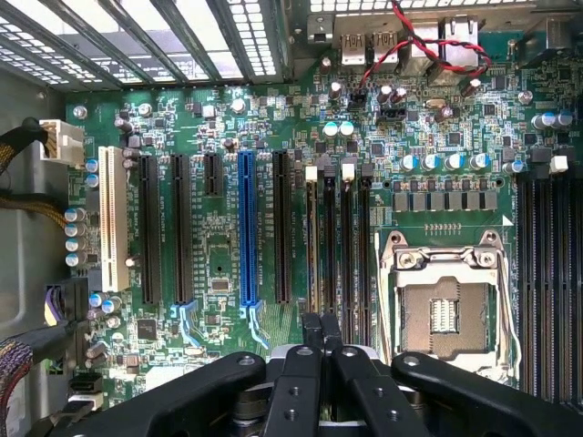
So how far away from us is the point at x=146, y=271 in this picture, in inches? Roughly 8.4 in
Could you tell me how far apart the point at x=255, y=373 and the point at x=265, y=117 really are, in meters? Roughly 0.159 m
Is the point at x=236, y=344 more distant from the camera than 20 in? Nope
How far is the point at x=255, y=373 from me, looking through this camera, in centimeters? Roughly 10.0 cm
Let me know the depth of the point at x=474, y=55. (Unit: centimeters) Roughly 18.2 cm
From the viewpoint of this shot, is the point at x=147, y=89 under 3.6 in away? Nope
